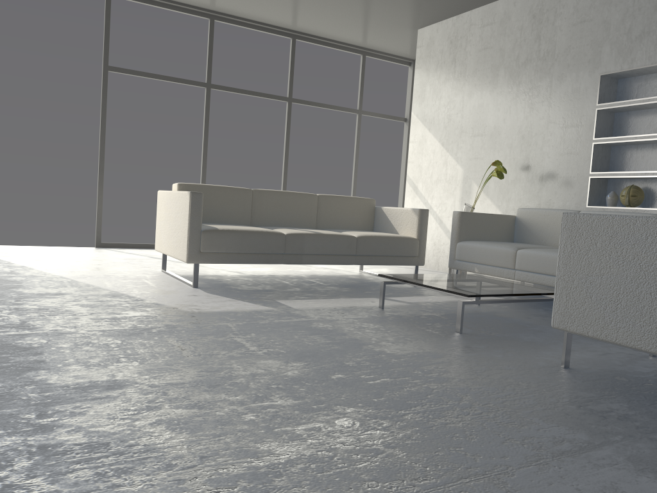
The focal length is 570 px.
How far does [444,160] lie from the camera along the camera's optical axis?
564cm

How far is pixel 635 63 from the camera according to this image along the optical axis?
157 inches

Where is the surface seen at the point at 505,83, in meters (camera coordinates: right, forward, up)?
(1.55, 5.00, 1.43)

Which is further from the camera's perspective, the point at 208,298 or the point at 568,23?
the point at 568,23

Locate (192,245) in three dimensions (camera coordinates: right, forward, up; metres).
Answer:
(-0.83, 3.47, 0.01)

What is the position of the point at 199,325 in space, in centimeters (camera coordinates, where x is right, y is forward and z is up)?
(-56, 249, -34)

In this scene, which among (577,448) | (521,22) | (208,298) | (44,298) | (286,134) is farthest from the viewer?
(286,134)

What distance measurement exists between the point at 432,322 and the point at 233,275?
1830 millimetres

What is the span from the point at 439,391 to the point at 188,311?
144 cm

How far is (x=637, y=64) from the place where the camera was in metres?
3.97

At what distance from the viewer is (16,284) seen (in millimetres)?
3191

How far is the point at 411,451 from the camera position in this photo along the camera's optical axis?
1321 millimetres

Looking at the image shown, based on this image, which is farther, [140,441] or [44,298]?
[44,298]

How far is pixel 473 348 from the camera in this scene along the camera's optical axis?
241 centimetres

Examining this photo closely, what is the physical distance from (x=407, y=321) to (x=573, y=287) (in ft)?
3.26

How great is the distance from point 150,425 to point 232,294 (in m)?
1.99

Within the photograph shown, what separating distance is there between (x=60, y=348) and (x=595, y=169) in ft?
12.6

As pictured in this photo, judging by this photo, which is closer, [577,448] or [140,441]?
[140,441]

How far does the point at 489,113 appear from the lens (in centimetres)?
514

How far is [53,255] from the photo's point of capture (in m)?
4.73

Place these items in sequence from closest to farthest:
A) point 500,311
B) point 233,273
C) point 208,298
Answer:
point 208,298 < point 500,311 < point 233,273

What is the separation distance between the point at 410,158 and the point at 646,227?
171 inches

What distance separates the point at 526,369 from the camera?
6.97 feet
